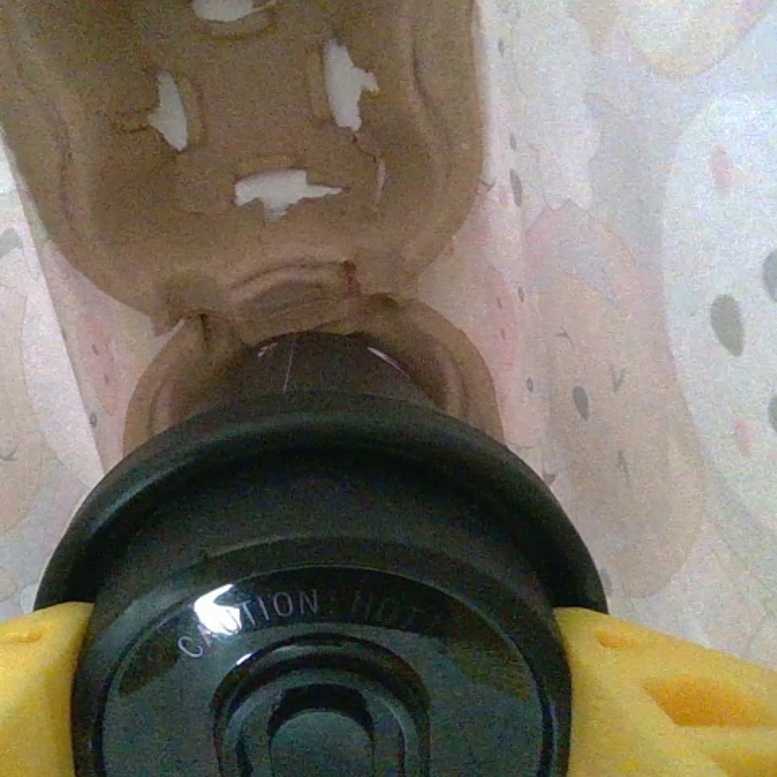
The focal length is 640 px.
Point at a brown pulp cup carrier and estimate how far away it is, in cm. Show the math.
Pixel: (141, 211)
Opposite edges: (46, 225), (468, 208)
Span in pixels = sqrt((468 - 46)^2 + (225 - 208)^2) = 422 px
Physical span: about 9.8 cm
Depth = focal length * physical span / span in pixels = 640 * 9.8 / 422 = 14.9 cm
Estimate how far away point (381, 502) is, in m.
0.073
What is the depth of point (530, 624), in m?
0.070
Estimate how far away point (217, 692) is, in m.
0.072
